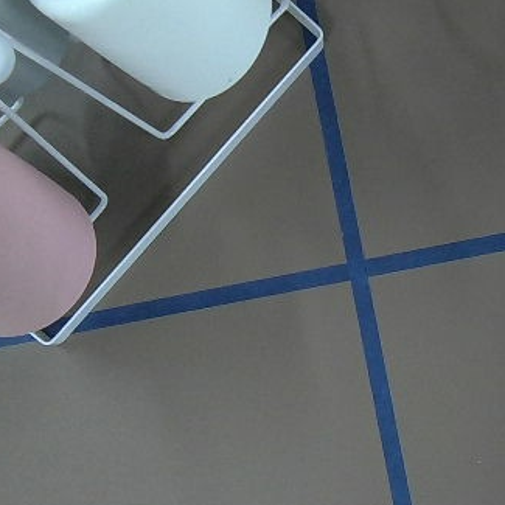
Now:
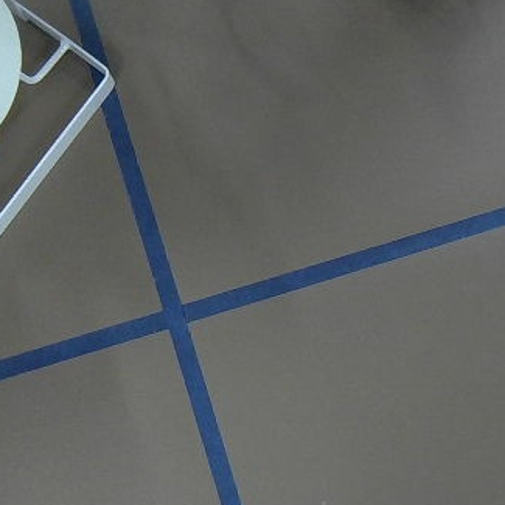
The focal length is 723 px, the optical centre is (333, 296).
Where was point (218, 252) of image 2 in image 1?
[403, 213]
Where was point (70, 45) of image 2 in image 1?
[289, 6]
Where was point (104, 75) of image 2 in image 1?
[317, 36]
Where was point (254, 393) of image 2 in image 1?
[423, 350]
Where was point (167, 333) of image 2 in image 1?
[348, 284]
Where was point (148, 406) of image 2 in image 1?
[325, 349]
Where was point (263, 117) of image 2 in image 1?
[460, 88]
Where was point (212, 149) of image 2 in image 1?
[408, 115]
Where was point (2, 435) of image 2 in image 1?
[193, 360]
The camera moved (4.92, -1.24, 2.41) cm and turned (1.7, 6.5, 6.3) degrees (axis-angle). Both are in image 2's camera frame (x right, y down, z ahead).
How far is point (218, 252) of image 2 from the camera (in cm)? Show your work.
In image 1: (403, 213)
Lens distortion: small
With the camera's turn undone = (403, 213) rotated by (-1.7, -6.5, -6.3) degrees = (313, 232)
Disparity in x = 313 − 218 = 95 px
Pixels from centre = 313 − 333 = -20 px
Depth = (focal length × move right − pixels from centre × move ahead) ÷ disparity = (723 × 4.92 − (-20) × 2.41) ÷ 95 = (3557.16 − (-48.2)) ÷ 95 = 3605.36 ÷ 95 = 38.0 cm
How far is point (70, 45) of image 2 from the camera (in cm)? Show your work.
In image 1: (289, 6)
Lens distortion: small
With the camera's turn undone = (289, 6) rotated by (-1.7, -6.5, -6.3) degrees = (176, 37)
Disparity in x = 176 − 70 = 106 px
Pixels from centre = 176 − 333 = -157 px
Depth = (focal length × move right − pixels from centre × move ahead) ÷ disparity = (723 × 4.92 − (-157) × 2.41) ÷ 106 = (3557.16 − (-378.37)) ÷ 106 = 3935.53 ÷ 106 = 37.1 cm
